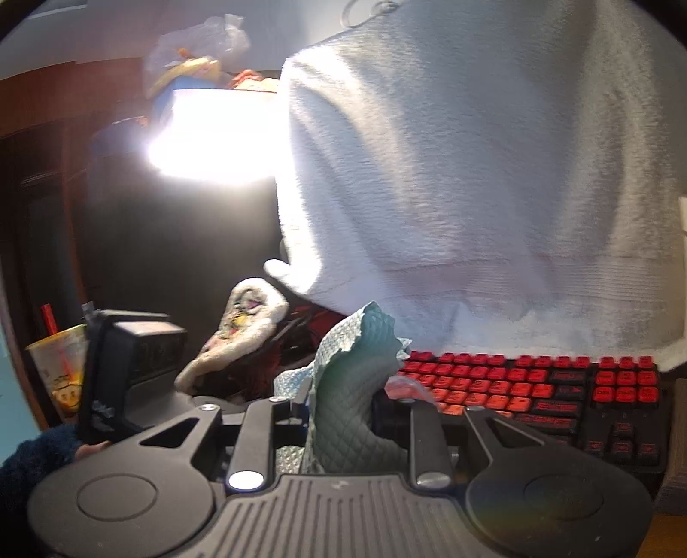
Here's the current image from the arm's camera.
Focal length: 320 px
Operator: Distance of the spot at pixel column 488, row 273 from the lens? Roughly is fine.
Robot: 30 centimeters
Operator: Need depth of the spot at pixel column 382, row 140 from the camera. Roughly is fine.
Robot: 30 centimeters
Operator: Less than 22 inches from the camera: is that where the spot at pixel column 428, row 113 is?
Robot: Yes
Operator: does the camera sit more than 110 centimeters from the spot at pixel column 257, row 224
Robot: No
